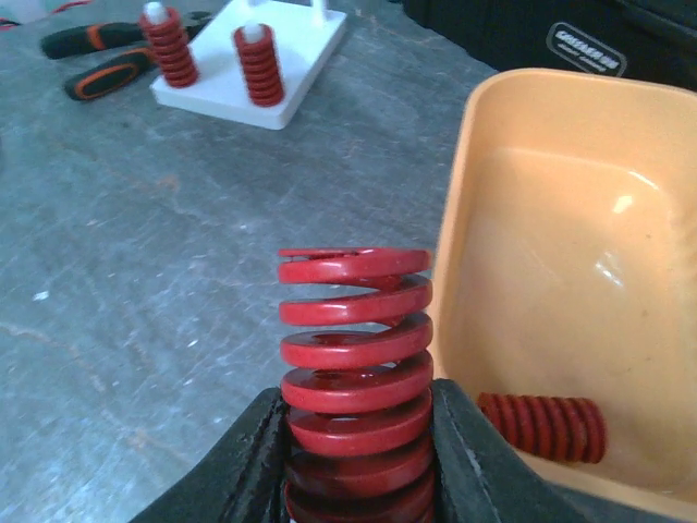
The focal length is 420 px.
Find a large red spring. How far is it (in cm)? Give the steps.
Position in the image: (354, 349)
Edge pixels: (281, 387), (429, 384)
Apparent span = sqrt((429 - 281)**2 + (387 - 384)**2) = 148 px
Physical span ~ 2.8 cm
Depth = focal length * physical span / apparent span = 420 * 2.8 / 148 = 7.9 cm
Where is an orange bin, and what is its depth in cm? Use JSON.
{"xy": [566, 229], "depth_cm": 27.9}
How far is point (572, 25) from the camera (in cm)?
29.4
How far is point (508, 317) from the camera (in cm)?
24.8
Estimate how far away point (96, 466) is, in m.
0.213
